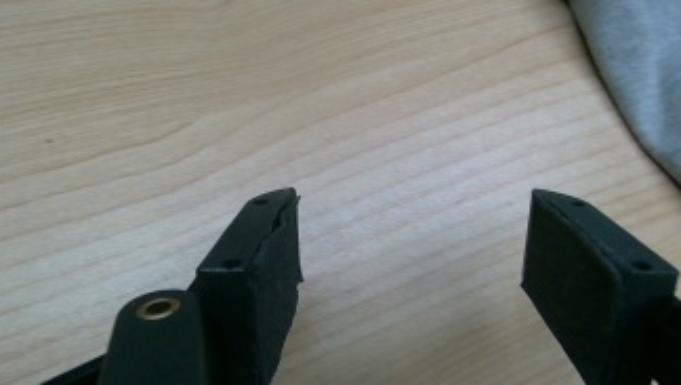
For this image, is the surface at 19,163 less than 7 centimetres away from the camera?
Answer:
no
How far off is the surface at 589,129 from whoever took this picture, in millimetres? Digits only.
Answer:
144
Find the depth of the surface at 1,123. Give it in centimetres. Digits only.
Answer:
14.0
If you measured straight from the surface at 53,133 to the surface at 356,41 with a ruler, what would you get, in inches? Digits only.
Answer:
3.9
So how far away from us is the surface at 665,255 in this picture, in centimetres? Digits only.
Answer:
12.3
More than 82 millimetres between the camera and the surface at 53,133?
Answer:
yes
